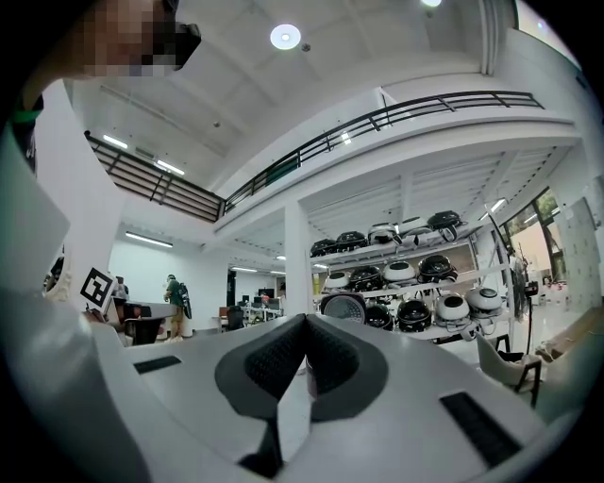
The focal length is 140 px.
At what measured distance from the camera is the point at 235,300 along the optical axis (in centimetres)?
593.7

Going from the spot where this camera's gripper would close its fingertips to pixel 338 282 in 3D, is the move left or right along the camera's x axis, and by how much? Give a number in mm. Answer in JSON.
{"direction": "right", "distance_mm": 347}

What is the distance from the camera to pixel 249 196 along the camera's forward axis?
119.17 inches

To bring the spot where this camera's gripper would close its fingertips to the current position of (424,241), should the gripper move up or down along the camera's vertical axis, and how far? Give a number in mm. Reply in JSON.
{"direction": "up", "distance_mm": 97}

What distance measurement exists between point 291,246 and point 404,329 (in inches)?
58.95

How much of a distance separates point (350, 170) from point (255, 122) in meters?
4.228

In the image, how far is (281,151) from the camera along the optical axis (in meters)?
4.934

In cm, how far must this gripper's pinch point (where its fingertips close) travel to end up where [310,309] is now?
155.8

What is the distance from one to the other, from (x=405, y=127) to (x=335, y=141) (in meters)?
1.228

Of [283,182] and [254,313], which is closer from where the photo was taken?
[283,182]

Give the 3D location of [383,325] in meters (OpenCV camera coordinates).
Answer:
(0.739, 0.764, 1.166)

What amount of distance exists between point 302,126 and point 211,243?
4715 mm

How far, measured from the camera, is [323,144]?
219.5 centimetres

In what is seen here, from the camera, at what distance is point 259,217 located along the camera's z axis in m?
2.250

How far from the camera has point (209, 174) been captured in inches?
195.62

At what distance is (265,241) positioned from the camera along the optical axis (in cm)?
396.3

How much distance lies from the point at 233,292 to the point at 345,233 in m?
6.257

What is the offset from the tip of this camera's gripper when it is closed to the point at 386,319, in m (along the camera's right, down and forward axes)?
(0.799, 0.671, 1.108)

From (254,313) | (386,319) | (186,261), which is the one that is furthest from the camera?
(254,313)

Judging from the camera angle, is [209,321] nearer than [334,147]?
No

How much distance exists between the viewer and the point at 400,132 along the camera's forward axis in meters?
1.157

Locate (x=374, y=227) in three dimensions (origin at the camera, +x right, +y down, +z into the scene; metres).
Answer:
(0.701, -0.189, 1.387)

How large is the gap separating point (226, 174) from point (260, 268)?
13.631 feet

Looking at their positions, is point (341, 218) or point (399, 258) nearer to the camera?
point (399, 258)

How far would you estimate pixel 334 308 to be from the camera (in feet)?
2.612

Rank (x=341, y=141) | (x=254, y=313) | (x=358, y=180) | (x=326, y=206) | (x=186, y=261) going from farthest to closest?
(x=254, y=313) → (x=186, y=261) → (x=326, y=206) → (x=341, y=141) → (x=358, y=180)

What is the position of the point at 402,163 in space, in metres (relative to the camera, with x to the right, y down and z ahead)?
(1.043, -0.895, 1.250)
